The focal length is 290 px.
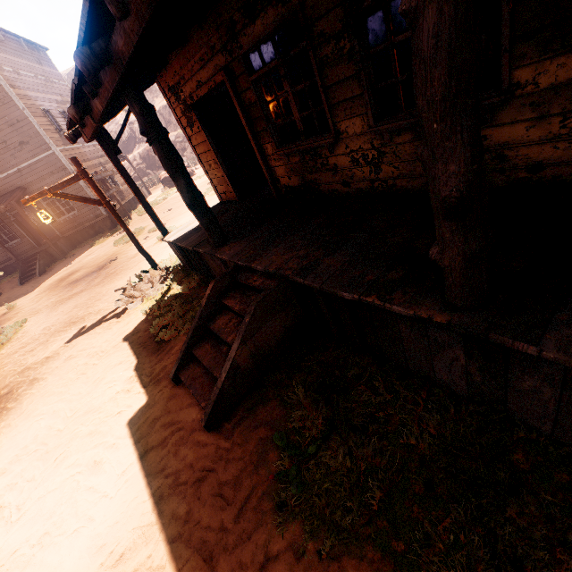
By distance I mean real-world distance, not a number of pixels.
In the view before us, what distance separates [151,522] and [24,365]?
21.6 ft

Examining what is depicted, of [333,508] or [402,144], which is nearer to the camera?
[333,508]

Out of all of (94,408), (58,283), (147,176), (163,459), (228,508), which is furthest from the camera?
(147,176)

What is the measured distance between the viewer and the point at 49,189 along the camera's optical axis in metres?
6.87

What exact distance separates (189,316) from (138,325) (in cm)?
155

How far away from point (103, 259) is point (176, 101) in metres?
9.09

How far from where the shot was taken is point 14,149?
15492mm

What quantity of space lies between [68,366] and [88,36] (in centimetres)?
586

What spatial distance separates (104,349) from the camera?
589cm

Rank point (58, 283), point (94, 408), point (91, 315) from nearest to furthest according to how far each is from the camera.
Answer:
point (94, 408) < point (91, 315) < point (58, 283)

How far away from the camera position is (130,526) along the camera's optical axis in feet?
9.00

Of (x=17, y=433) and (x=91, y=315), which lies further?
(x=91, y=315)

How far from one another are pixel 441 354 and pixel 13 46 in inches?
1025

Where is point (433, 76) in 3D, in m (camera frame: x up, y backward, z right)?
(0.91, -1.24, 0.64)

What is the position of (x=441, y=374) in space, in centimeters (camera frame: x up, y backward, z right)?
(-78, -252, 137)

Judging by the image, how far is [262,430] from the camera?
3021 mm

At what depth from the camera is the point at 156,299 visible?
6.58 m

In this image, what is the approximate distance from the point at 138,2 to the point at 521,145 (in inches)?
133

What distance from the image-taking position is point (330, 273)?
9.89 ft

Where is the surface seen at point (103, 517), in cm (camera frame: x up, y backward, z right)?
(-238, -295, -188)

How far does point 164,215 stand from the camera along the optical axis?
1576cm

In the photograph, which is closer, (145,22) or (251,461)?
(145,22)

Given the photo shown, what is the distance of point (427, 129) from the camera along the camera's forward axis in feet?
4.67
